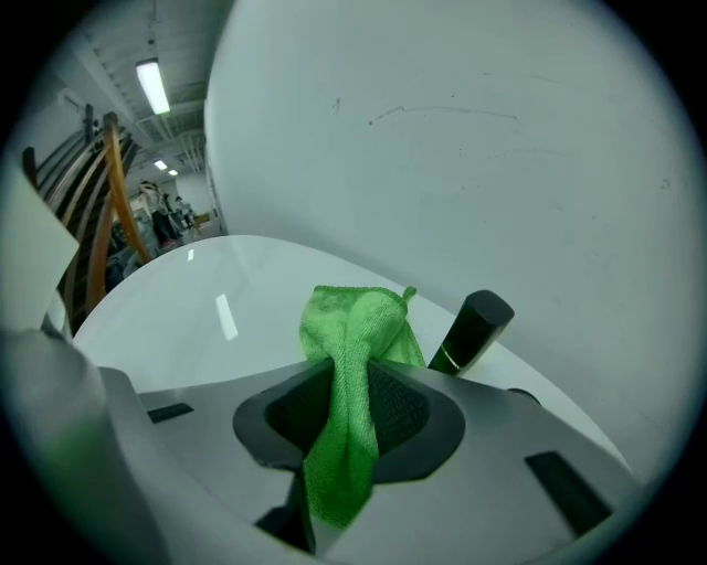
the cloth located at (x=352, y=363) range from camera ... 10 cm
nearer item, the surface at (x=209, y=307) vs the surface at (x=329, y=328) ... The surface at (x=329, y=328)
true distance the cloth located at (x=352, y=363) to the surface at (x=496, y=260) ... 14 cm
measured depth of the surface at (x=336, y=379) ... 10 cm
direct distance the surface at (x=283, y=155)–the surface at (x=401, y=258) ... 30 cm
